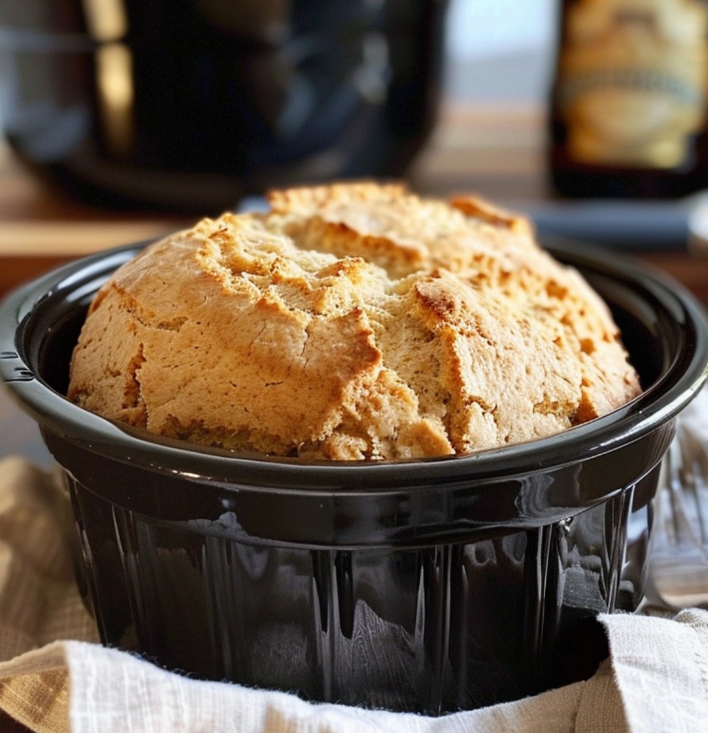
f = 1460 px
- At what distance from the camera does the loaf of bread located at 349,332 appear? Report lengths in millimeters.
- It's 405 millimeters away.
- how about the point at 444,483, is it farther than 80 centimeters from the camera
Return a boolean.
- false
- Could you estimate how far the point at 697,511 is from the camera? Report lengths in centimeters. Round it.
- Somewhere near 49 centimeters.
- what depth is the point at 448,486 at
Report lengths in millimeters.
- Approximately 367 millimeters.
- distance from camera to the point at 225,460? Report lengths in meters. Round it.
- Close to 0.37 meters.
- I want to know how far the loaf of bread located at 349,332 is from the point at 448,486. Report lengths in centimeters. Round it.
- Around 6 centimeters.
